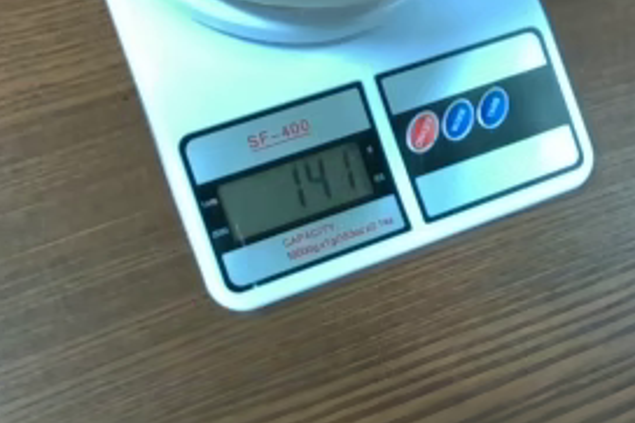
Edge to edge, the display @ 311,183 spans 21 mm.
